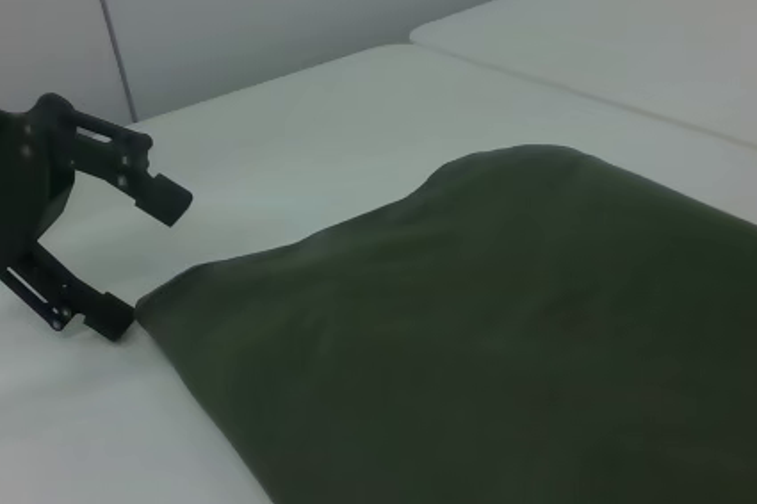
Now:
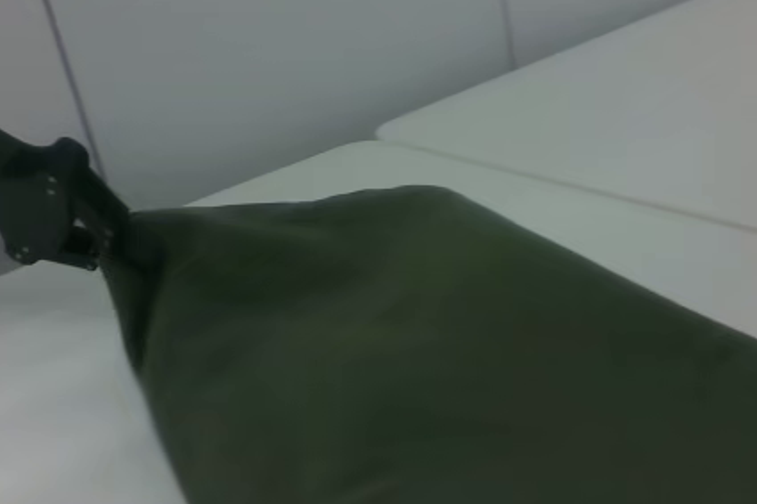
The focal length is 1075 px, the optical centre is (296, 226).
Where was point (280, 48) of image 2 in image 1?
out of view
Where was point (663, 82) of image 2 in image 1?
[719, 2]
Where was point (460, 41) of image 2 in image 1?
out of view
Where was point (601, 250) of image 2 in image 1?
[642, 177]
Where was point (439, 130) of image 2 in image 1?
[475, 39]
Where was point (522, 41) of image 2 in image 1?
out of view
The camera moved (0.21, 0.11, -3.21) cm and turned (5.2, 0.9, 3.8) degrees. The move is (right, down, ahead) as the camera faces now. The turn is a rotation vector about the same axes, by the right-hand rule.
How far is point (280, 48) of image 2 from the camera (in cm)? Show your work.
In image 1: out of view, so can't triangulate
Depth ≈ 90.1 cm
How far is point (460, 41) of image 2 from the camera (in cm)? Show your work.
In image 1: out of view, so can't triangulate
Depth ≈ 98.1 cm
